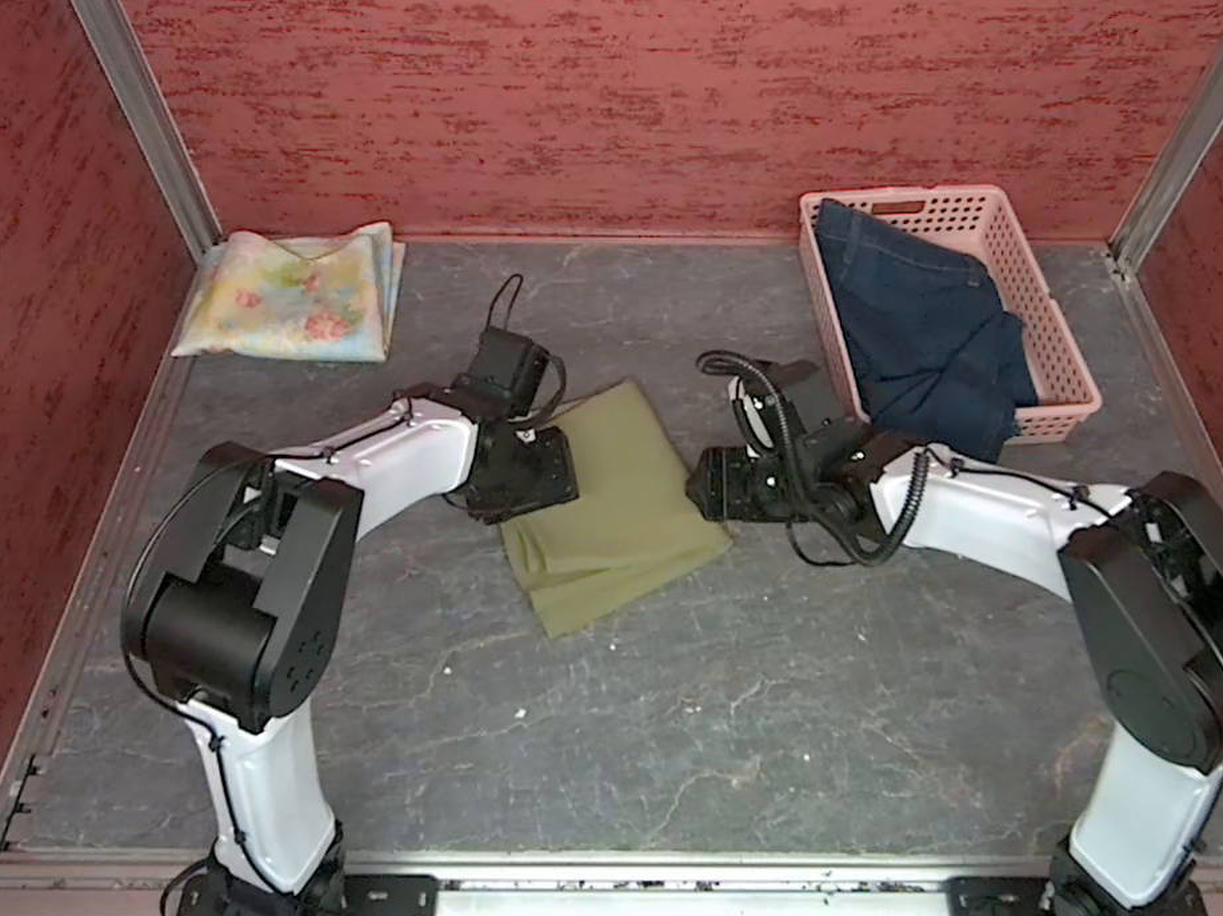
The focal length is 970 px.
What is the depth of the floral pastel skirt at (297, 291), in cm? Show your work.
Real size ~ 23.9 cm
Endpoints: (192, 291), (402, 291)
Size in pixels = 402 - 192 = 210 px
Depth = focal length * real size / size in pixels = 970 * 23.9 / 210 = 110.4 cm
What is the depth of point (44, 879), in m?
0.79
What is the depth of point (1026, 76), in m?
1.08
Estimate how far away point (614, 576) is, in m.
0.93
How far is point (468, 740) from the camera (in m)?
0.85
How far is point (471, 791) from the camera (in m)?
0.82
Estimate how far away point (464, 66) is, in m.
1.06
